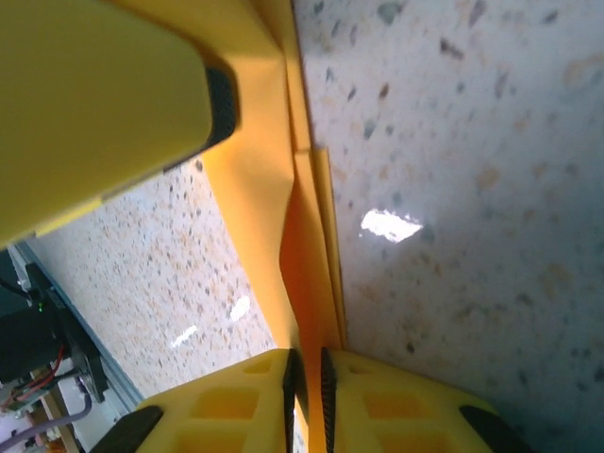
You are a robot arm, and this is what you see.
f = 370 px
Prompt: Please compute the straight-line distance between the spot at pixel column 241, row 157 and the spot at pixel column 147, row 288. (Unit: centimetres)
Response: 11.6 cm.

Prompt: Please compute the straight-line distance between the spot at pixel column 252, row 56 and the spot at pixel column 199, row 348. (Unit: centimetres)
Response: 12.2 cm.

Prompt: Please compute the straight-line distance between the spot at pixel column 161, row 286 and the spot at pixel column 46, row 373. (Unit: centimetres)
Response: 31.9 cm.

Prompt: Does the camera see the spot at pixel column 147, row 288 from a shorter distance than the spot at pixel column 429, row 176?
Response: No.

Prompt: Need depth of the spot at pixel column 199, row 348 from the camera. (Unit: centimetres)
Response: 15.5 cm.

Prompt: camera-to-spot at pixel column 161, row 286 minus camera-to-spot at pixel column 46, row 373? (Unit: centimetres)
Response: -21.4 cm.

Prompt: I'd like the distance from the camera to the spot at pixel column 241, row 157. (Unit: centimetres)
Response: 8.9 cm.

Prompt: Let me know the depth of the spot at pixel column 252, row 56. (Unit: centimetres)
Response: 7.4 cm.

